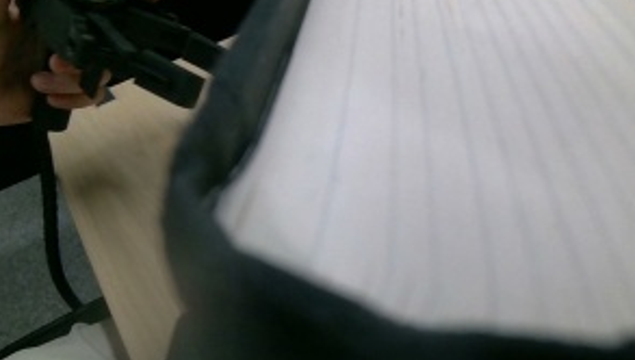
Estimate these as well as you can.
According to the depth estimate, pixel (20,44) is 33.9 cm from the camera.
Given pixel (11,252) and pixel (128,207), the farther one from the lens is pixel (11,252).
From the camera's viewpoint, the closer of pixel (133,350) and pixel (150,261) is pixel (133,350).
